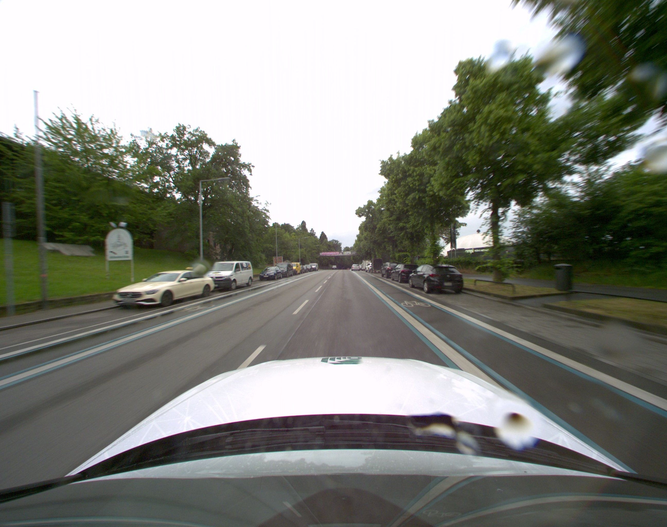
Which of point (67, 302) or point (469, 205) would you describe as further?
point (469, 205)

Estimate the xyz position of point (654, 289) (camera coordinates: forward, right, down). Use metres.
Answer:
(8.99, 11.41, 0.96)

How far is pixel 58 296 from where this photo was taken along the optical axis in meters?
10.0

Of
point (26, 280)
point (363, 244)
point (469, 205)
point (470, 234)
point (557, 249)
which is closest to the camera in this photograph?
point (26, 280)

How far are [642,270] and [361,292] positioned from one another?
39.6 ft

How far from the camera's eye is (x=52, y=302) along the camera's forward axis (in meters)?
9.62

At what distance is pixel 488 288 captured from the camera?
444 inches

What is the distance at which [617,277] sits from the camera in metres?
11.0

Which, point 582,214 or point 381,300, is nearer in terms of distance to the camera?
point 381,300

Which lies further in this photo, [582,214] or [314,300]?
[582,214]

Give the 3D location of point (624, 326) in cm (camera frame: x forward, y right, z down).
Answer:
(543, 622, 139)

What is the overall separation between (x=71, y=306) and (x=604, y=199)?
24.6 meters

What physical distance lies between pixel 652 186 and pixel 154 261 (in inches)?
1468

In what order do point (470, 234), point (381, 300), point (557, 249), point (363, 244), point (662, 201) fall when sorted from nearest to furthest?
point (381, 300) < point (662, 201) < point (557, 249) < point (470, 234) < point (363, 244)

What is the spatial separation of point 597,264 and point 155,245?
5278 centimetres

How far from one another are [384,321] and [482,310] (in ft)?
11.6

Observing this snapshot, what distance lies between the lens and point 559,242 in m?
14.8

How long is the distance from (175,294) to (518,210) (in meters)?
22.2

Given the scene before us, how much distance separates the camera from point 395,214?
90.3ft

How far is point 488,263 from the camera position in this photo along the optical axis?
1208cm

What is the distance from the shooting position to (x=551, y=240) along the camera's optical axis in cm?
1503

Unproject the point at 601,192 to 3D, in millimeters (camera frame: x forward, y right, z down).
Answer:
(12374, 13064, -3421)

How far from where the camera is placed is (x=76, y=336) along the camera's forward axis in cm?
597
